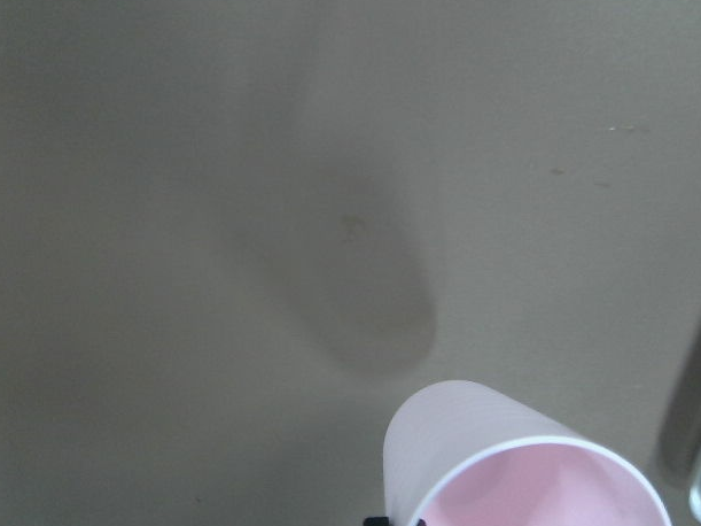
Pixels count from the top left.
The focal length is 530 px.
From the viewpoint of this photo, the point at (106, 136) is 0.26 metres away.
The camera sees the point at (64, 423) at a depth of 0.28 metres.
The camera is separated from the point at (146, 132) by 0.26 metres.
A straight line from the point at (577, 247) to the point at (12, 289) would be 0.29 metres long.
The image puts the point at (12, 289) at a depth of 0.27 metres.
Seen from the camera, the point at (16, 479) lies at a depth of 0.29 metres.
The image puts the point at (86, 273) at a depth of 0.27 metres.
